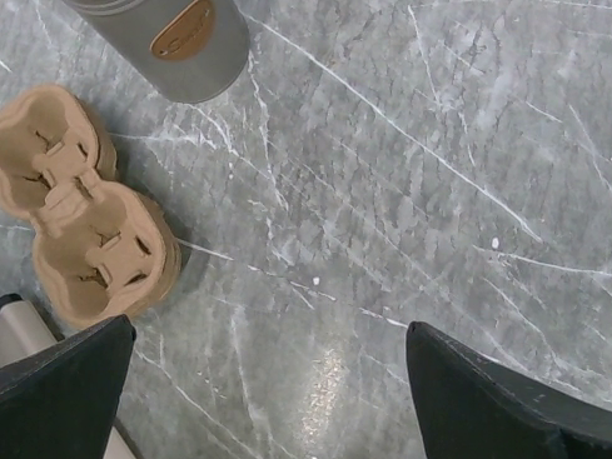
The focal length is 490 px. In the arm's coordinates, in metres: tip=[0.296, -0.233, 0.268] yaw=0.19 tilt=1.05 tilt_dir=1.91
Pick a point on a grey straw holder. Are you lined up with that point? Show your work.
Grey straw holder: at (175, 23)
Going straight down, the gripper lands at: (360, 343)
Offset right in the image ~ -0.117 m
Offset up in the image ~ 0.223 m
Image right, in the arm's axes = (cos(yaw), sin(yaw)) = (cos(0.19), sin(0.19)) = (0.982, 0.189)
Image up, in the arm's axes = (-sin(yaw), cos(yaw)) = (-0.189, 0.982)
Move = offset right * image right + offset up * image up = -0.117 * (0.982, 0.189) + 0.223 * (-0.189, 0.982) = (-0.157, 0.197) m
New position = tip + move = (0.296, -0.233) + (-0.157, 0.197) = (0.139, -0.036) m
Length of the move = sqrt((-0.157)**2 + 0.197**2) = 0.252 m
Lined up (within 0.02 m)? 0.252 >= 0.02, so no
